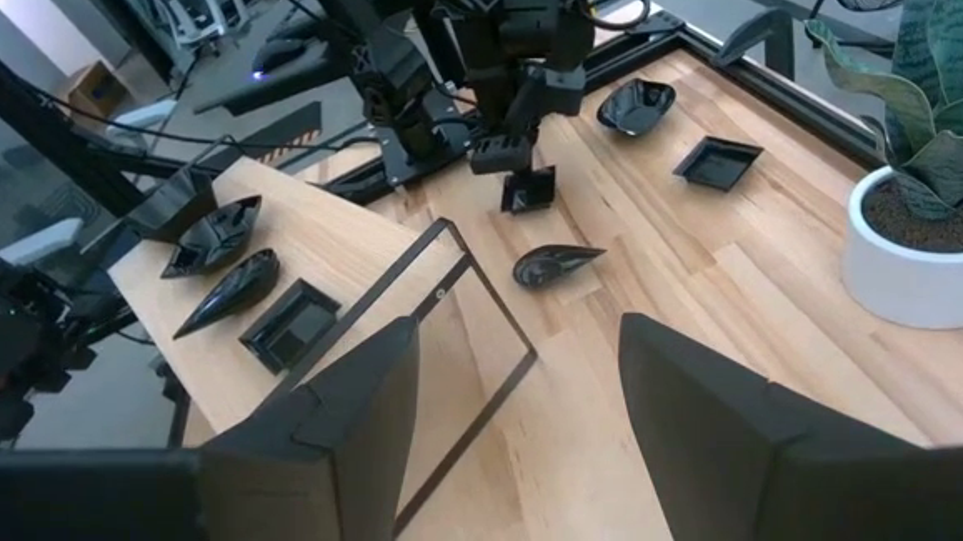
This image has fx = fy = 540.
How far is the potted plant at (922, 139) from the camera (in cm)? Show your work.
Real size: about 20.7 cm
Edge pixels: (904, 7), (949, 326)
Size in pixels = sqrt((949 - 904)^2 + (326 - 7)^2) = 322 px
Distance from the camera = focal length * real size / size in pixels = 540 * 20.7 / 322 = 34.7 cm
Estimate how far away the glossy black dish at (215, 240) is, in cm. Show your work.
Real size: about 9.0 cm
Edge pixels: (167, 264), (255, 220)
Size in pixels = sqrt((255 - 167)^2 + (264 - 220)^2) = 98 px
Distance from the camera = focal length * real size / size in pixels = 540 * 9.0 / 98 = 49.6 cm
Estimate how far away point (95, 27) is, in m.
3.977
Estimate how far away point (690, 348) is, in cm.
8.7
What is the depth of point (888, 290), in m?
0.358
